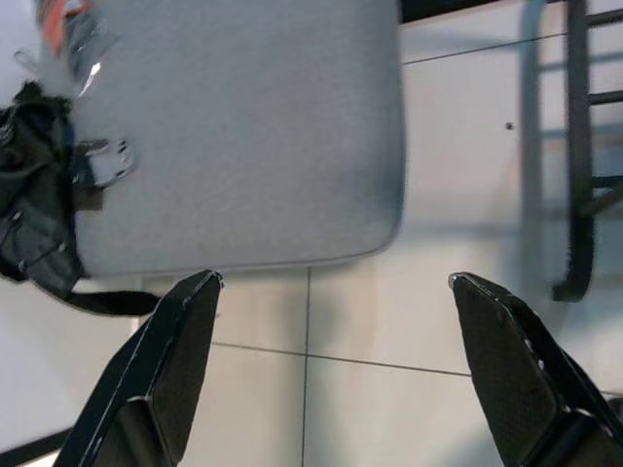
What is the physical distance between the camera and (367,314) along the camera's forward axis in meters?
0.771

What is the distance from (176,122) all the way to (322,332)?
0.490 metres

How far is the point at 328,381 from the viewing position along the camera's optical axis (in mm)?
792

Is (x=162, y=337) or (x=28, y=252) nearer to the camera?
(x=162, y=337)

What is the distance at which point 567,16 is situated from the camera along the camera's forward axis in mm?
584

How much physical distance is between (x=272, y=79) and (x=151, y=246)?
27.1 centimetres

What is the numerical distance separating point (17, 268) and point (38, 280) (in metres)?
0.054

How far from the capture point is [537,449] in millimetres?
75

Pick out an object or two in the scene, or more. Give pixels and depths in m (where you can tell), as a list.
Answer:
- grey tray [243, 126]: 0.473 m
- white tiled floor [420, 311]

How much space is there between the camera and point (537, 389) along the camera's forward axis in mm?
74

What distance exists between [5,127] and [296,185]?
1.587 ft

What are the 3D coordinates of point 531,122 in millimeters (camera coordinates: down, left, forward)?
(-187, -368, 668)

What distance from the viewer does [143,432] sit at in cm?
7.0

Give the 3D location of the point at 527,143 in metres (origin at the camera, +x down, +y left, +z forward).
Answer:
(-0.151, -0.359, 0.669)

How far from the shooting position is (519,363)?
0.080 m

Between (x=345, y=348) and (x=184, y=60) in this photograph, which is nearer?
(x=184, y=60)

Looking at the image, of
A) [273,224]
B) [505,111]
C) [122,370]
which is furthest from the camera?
[505,111]

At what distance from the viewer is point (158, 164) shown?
0.527m
